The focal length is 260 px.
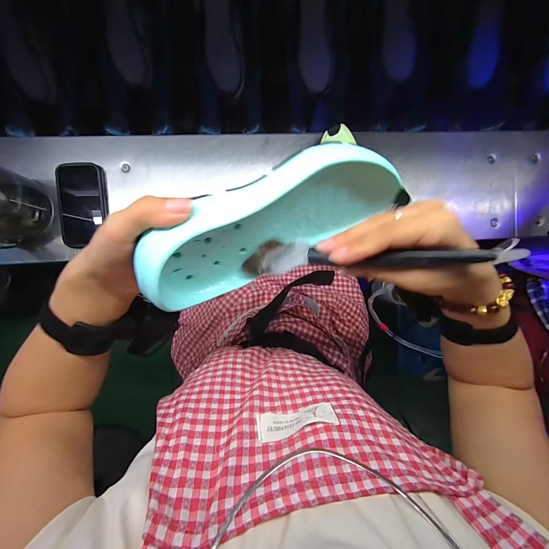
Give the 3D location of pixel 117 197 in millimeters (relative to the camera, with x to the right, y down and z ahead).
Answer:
(-307, -151, 515)

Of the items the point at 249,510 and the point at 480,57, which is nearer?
the point at 249,510

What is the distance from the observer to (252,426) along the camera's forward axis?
209 mm

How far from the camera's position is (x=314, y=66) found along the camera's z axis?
569 mm

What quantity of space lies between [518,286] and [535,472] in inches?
27.76

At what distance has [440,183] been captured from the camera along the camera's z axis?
0.586m

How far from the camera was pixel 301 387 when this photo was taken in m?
0.262

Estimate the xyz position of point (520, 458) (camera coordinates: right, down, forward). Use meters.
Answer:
(0.203, 0.152, 0.218)

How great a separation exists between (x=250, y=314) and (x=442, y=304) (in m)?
0.265

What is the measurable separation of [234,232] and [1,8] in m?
0.665

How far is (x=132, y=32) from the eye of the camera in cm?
51.4

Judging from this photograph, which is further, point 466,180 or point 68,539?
point 466,180

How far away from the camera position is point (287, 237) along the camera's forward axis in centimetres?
23.0

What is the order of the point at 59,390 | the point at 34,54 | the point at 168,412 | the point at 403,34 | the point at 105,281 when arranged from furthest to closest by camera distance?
1. the point at 403,34
2. the point at 34,54
3. the point at 59,390
4. the point at 168,412
5. the point at 105,281

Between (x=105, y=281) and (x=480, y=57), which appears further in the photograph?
(x=480, y=57)

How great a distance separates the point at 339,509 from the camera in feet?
0.521

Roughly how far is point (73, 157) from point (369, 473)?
2.134 feet

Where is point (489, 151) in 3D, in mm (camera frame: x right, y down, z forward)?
(474, -271, 580)

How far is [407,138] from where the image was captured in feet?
1.815

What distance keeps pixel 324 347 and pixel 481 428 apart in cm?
21.4

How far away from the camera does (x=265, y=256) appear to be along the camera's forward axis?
0.701 ft

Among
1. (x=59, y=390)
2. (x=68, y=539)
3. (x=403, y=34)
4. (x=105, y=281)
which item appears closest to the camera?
(x=68, y=539)

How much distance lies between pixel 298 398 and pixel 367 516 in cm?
9.9
